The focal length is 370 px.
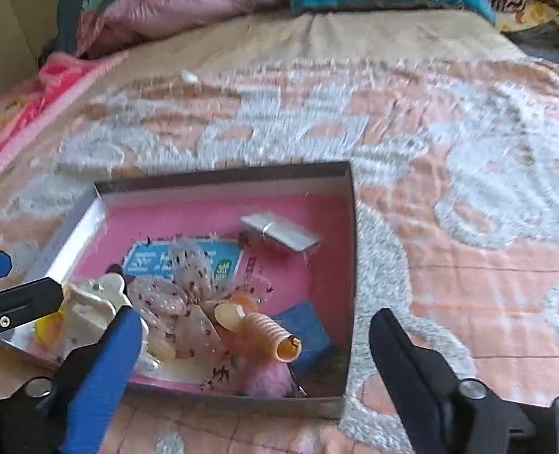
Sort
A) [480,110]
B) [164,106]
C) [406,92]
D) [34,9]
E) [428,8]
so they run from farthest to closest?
[34,9]
[428,8]
[164,106]
[406,92]
[480,110]

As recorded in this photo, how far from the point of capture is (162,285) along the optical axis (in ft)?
0.874

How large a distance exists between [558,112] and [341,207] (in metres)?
0.395

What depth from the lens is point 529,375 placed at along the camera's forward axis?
0.194 meters

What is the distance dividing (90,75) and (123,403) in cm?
105.3

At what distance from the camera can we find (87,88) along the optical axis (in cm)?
92.3

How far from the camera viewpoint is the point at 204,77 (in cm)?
66.9

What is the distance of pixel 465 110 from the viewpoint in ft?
1.488

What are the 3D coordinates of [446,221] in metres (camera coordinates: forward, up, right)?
(0.312, 0.004, 0.152)

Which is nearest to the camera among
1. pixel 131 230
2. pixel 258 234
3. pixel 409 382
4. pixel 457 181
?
pixel 409 382

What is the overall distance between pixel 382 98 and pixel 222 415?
47.0 centimetres

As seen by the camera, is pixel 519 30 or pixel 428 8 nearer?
pixel 428 8

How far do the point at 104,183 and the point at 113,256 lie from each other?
0.102 m

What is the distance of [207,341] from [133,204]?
0.771 feet

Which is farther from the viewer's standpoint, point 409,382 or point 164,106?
point 164,106

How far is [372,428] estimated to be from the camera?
0.200 m

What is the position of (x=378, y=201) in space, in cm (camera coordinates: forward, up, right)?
(35.1, 2.5, 9.7)

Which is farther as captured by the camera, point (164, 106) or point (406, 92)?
point (164, 106)

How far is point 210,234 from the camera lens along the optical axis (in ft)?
1.156

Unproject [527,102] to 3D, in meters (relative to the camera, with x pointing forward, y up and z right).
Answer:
(0.441, 0.183, 0.377)

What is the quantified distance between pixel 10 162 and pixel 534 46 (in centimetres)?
176.0

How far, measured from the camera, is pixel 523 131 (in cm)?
39.4

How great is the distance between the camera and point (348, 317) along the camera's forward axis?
0.236 meters
